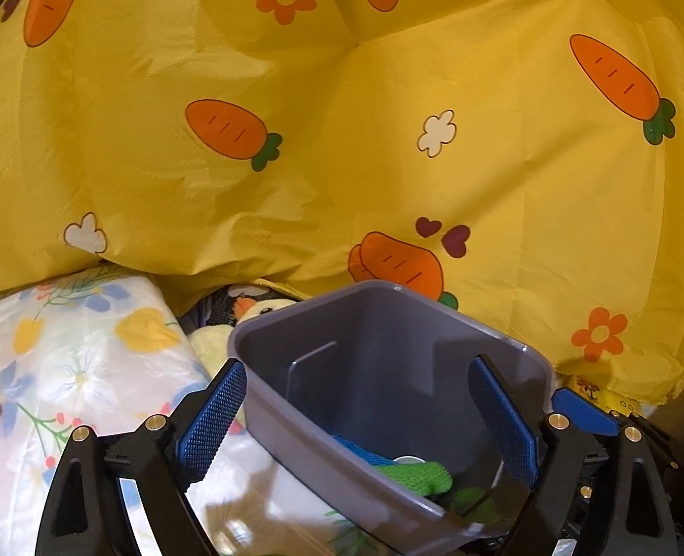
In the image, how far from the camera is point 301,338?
27.5 cm

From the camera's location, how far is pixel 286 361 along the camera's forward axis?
26.9 centimetres

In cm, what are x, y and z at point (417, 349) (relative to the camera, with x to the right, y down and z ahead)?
(9.0, 8.6, 34.5)

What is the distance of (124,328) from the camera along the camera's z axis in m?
0.258

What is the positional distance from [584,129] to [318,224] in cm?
44.3

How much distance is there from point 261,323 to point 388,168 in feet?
0.971

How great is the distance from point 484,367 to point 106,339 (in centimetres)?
33.0

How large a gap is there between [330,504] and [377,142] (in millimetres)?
444

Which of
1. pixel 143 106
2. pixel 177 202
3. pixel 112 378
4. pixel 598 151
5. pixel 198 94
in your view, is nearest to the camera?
pixel 112 378

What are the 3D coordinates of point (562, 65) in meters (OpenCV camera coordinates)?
(0.258, -0.257, 0.216)

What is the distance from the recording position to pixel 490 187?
33.3 centimetres

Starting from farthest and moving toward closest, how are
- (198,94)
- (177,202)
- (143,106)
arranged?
(177,202)
(198,94)
(143,106)

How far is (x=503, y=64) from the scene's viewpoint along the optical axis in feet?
0.871

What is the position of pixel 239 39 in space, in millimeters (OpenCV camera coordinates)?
(-149, -332, 303)

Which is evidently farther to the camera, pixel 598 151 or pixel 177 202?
pixel 177 202

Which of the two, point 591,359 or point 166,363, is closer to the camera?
point 166,363

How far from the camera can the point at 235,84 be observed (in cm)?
34.4

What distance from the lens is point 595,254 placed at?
0.270 metres

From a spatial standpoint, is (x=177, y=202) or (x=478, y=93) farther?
(x=177, y=202)

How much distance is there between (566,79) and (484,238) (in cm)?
24.9

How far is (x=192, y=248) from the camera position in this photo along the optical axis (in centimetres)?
42.3

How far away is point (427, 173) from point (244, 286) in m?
0.355

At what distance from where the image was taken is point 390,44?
0.353 meters
